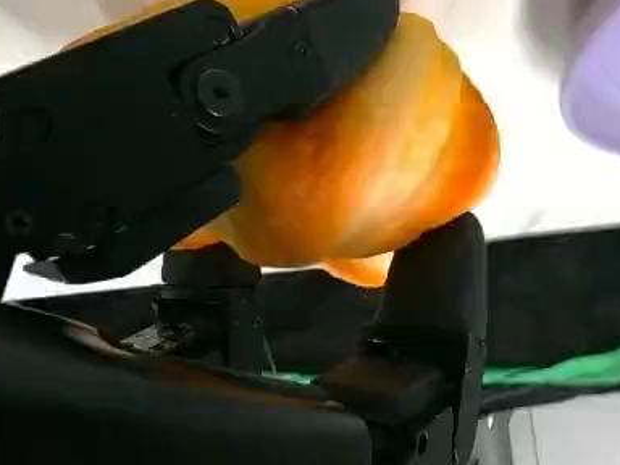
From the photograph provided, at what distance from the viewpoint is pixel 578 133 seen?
0.701 feet

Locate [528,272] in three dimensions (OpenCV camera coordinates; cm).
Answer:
(25.6, 4.6, 72.1)

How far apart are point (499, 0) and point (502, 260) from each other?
1.918 ft

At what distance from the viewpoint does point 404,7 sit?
0.608ft

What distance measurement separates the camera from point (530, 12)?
0.189 m

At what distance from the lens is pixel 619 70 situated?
20.7cm

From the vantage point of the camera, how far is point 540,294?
2.329 feet

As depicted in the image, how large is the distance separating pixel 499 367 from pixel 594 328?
11.5cm

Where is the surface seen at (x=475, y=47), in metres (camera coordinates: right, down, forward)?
(0.055, -0.061, 0.209)

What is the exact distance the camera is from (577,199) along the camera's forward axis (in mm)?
392

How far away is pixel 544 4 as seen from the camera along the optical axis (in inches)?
7.32

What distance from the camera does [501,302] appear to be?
720mm

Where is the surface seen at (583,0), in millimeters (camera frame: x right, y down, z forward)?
(81, -69, 185)

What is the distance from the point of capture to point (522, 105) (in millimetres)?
253
